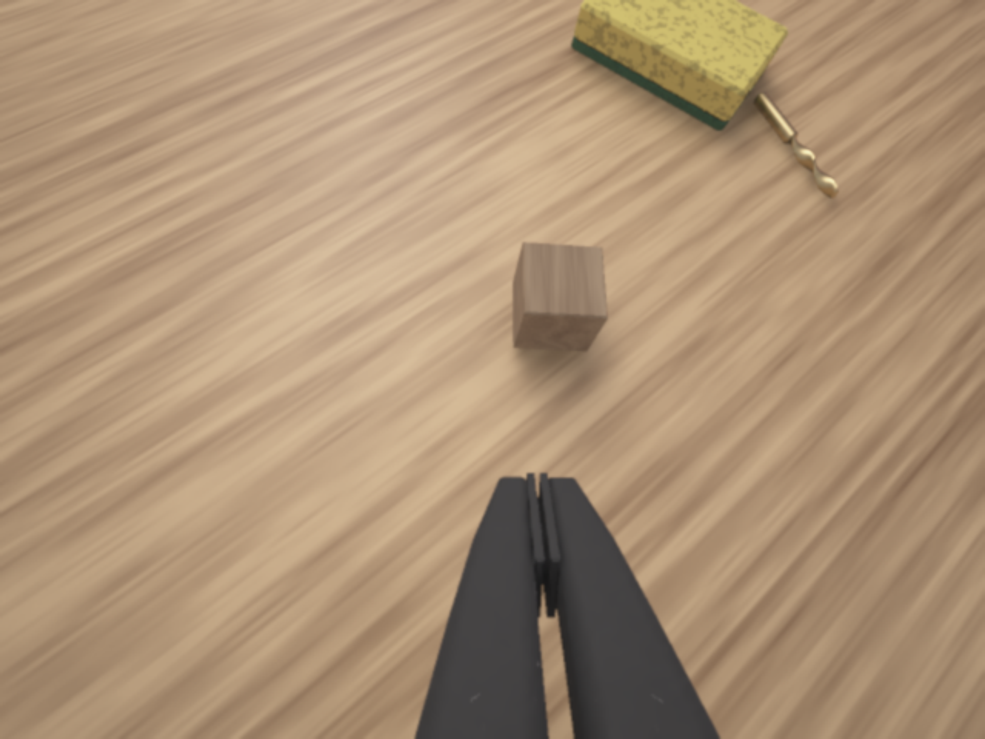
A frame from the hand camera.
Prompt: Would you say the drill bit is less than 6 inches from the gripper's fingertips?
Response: No.

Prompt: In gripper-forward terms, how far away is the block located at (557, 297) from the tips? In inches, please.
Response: 4.2 inches.

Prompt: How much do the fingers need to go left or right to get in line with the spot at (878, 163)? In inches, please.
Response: 7.9 inches to the right.

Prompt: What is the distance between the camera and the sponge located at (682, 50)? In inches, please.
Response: 10.9 inches.

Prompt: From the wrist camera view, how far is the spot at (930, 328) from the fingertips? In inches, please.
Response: 9.8 inches.

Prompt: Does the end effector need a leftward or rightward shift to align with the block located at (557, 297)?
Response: Right.

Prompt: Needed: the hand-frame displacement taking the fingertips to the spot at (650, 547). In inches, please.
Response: 2.0 inches to the right, 3.0 inches down, 2.6 inches forward.

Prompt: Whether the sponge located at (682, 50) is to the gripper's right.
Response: Yes.

